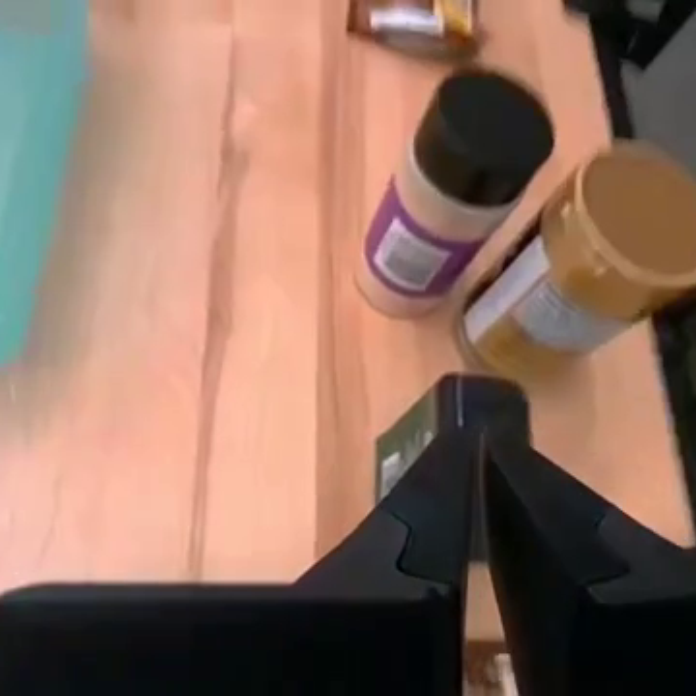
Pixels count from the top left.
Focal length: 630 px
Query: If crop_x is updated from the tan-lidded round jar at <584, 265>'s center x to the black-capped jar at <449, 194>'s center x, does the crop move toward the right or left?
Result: Left.
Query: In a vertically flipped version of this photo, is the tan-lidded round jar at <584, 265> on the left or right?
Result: Right.
